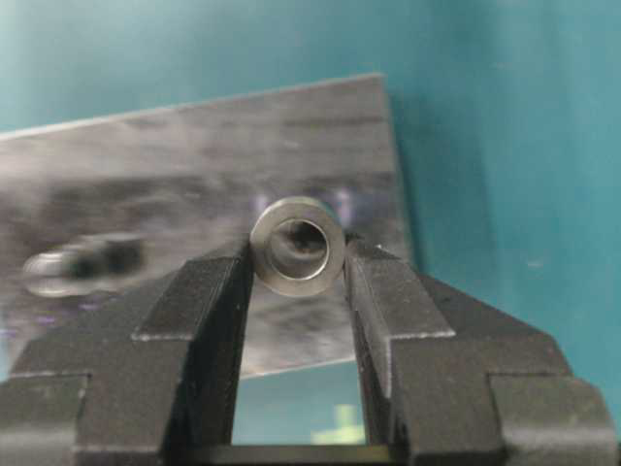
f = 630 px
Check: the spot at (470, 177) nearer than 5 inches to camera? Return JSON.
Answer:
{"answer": false}
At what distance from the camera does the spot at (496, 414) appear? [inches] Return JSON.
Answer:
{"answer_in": 3.0}
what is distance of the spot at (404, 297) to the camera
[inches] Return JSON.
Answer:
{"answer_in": 4.2}
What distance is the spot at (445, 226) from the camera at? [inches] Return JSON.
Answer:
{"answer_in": 9.8}
